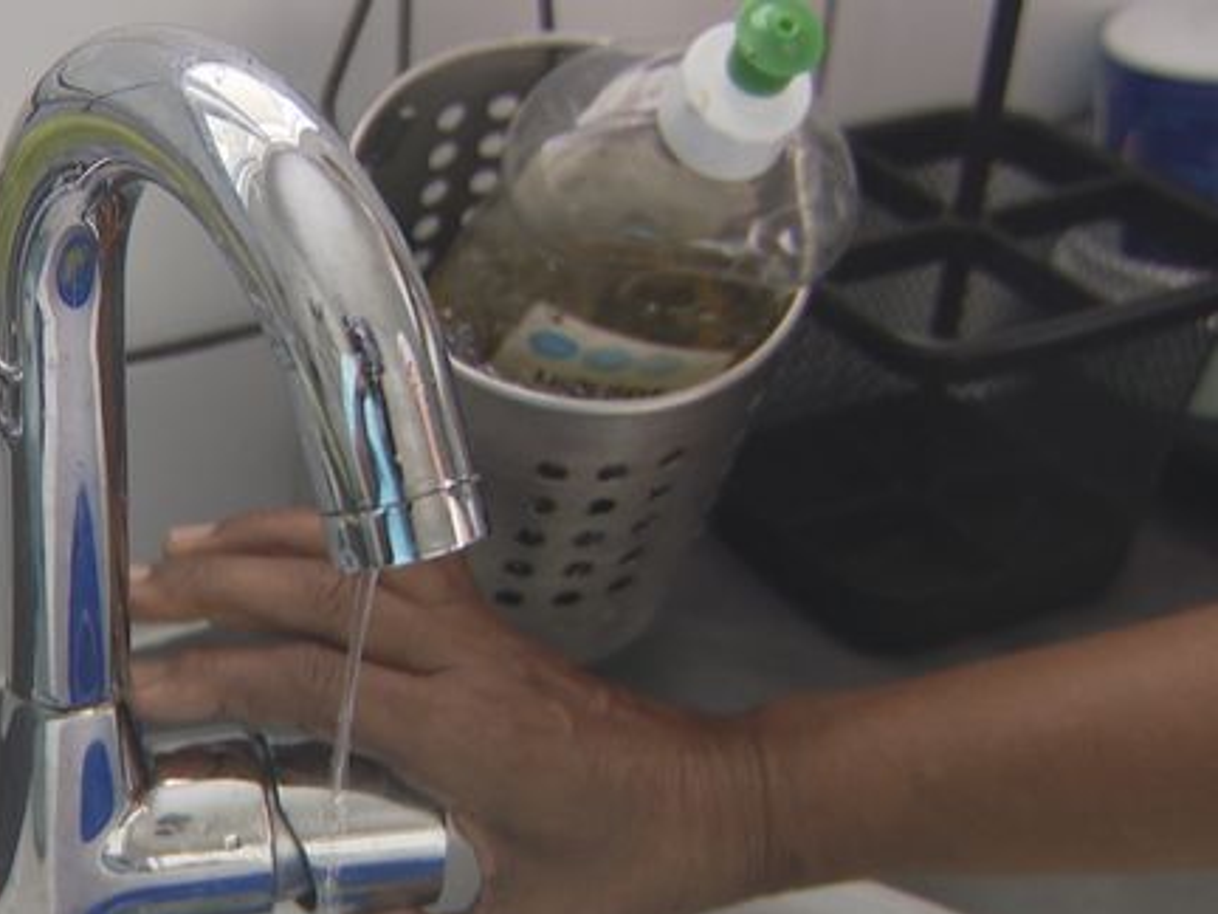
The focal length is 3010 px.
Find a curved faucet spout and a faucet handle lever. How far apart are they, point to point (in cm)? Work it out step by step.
Curved faucet spout: at (69, 531), depth: about 57.3 cm
Faucet handle lever: at (365, 839), depth: about 61.5 cm
Difference in the image plane: about 8.4 cm
Depth difference = 61.5 - 57.3 = 4.2 cm
Distance = sqrt(difference in the image plane^2 + depth difference^2) = sqrt(8.4^2 + 4.2^2) = 9.4 cm
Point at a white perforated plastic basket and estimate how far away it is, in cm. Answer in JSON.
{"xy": [545, 444], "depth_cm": 68.2}
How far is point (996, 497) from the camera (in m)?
0.791
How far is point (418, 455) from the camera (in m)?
0.475
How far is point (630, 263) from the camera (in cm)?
71.2
